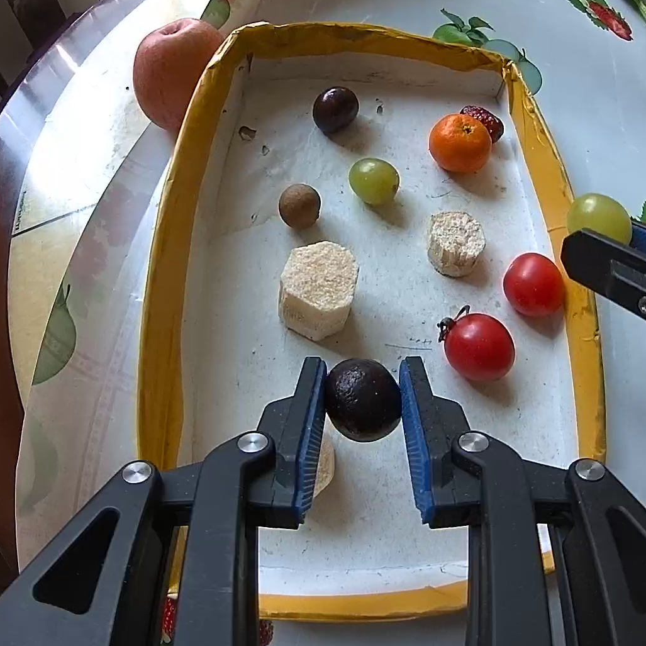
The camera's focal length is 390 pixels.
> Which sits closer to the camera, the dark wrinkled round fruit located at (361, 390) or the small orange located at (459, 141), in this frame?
the dark wrinkled round fruit
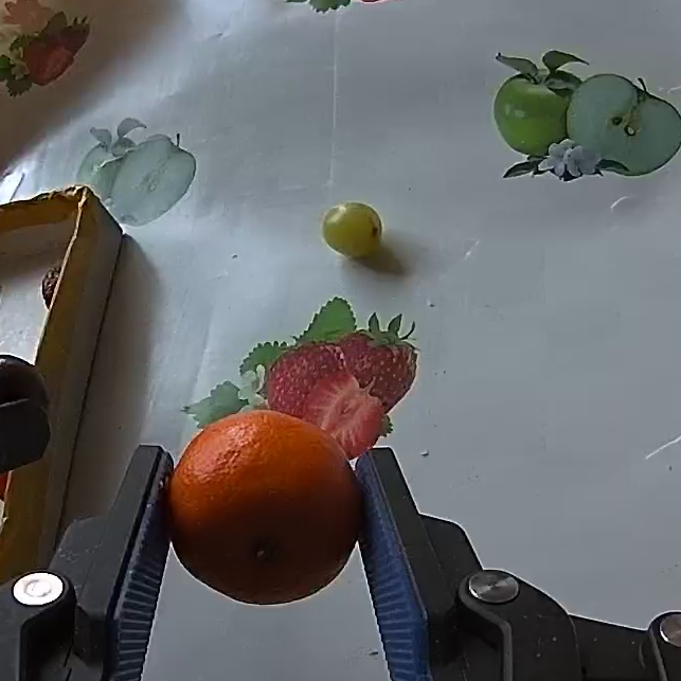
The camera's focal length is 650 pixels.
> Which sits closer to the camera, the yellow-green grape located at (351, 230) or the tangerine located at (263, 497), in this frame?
the tangerine
